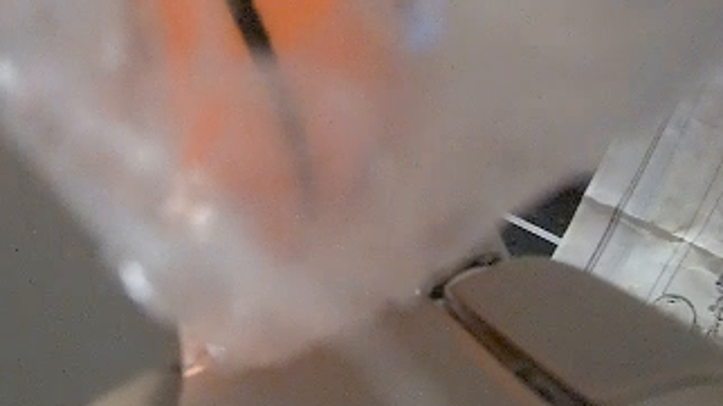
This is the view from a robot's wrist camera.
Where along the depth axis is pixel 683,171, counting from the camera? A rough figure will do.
0.46 metres.
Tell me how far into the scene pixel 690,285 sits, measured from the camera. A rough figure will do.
0.45 metres.
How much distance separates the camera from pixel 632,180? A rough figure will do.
0.46 metres.
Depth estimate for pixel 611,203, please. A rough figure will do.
0.46 metres.
